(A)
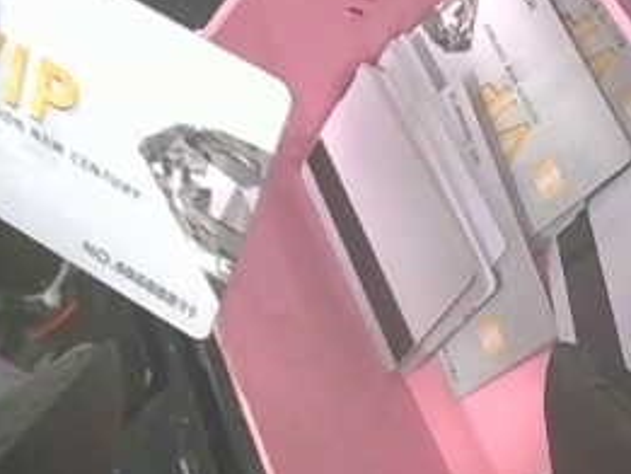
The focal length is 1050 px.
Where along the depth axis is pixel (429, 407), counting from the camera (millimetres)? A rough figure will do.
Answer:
330 mm.
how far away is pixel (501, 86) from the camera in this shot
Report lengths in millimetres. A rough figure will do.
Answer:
309 mm.
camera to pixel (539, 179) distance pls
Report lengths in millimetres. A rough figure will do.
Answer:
296 mm.
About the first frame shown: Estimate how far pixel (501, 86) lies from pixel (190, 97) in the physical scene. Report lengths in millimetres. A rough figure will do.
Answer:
161 mm.
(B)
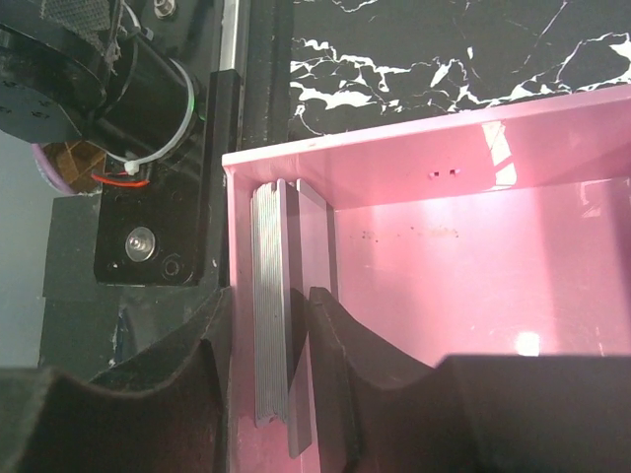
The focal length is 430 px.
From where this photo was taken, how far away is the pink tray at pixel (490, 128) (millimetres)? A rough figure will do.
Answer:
131 mm.
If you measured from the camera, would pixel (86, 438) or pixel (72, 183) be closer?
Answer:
Pixel (86, 438).
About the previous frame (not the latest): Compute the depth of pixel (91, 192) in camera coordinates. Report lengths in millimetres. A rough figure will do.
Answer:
185 mm.
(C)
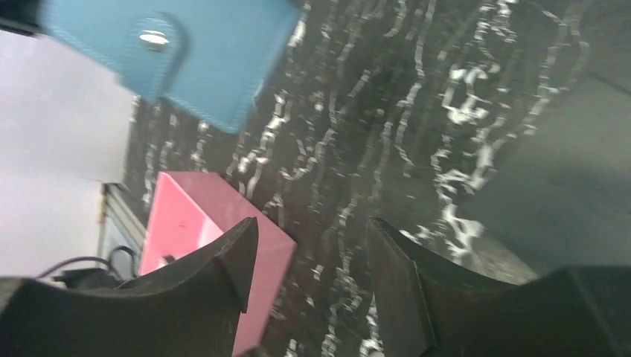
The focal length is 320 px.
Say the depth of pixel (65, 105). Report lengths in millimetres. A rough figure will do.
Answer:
576 mm.
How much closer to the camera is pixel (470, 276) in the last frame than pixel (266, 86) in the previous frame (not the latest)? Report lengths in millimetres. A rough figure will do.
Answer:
171 mm.
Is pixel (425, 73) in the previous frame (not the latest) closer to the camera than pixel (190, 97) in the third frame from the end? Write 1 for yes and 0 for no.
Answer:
0
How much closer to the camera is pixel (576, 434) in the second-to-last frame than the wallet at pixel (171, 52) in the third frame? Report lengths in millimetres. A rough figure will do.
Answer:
115 mm.
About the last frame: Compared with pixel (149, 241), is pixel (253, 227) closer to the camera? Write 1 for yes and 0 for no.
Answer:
1
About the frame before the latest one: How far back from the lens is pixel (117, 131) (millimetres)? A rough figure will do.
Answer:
200 mm.
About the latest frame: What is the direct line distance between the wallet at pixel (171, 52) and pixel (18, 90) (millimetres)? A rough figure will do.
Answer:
575 mm.
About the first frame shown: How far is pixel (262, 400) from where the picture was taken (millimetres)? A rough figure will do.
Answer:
293 mm.
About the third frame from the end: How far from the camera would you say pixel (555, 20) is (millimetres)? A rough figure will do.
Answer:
298 mm.
